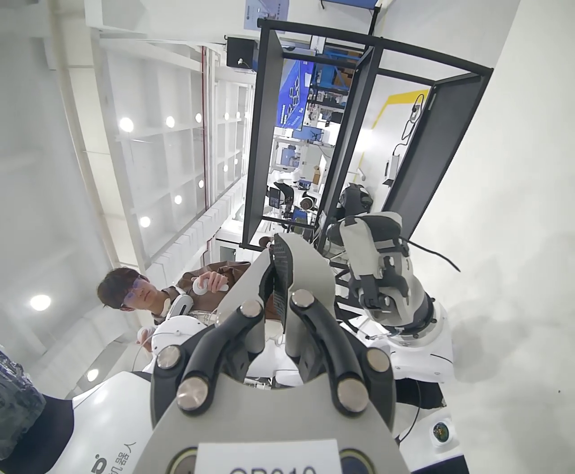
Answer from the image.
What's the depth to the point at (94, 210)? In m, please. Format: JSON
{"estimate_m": 2.731}
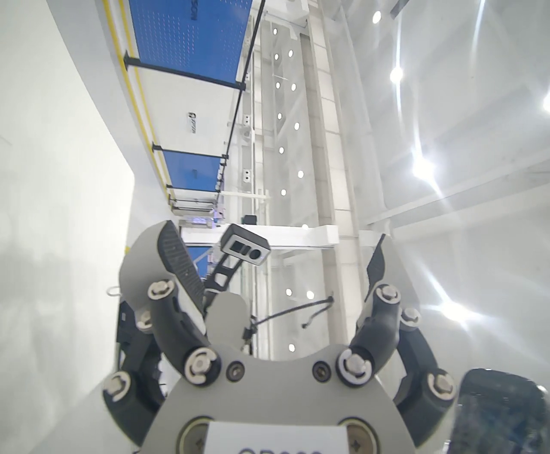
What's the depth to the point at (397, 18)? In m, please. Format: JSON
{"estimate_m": 3.667}
